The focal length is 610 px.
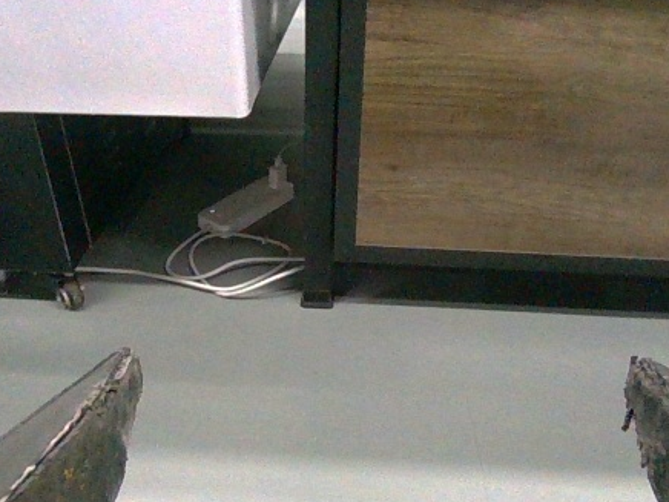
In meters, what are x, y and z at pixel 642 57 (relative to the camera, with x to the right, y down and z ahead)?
(0.370, -0.232, 0.732)

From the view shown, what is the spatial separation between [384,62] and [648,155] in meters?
0.368

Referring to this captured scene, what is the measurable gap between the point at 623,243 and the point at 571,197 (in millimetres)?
112

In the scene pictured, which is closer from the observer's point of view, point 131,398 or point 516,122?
point 131,398

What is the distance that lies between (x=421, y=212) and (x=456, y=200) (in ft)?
0.168

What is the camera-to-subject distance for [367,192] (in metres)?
0.849

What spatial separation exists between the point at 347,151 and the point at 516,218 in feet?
0.842

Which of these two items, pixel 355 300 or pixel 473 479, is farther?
pixel 355 300

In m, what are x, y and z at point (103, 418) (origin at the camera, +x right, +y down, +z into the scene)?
(-0.032, 0.023, 0.084)

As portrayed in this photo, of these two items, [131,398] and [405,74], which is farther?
[405,74]

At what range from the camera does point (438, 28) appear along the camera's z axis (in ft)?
2.388

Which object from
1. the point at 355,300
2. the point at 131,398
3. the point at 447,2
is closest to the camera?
the point at 131,398

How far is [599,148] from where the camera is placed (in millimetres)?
797

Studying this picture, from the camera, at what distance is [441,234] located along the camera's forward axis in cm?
87.8

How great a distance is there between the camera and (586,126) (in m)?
0.782

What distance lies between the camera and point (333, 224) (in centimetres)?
88.1

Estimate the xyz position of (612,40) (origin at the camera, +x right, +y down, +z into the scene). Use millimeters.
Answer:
(331, -250, 724)

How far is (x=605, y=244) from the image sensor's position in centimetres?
87.2

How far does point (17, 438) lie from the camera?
0.245ft

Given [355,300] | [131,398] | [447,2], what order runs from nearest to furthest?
1. [131,398]
2. [447,2]
3. [355,300]

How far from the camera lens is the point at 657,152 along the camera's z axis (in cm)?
79.6

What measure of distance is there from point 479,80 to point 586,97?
13.6cm

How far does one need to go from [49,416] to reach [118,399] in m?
0.012
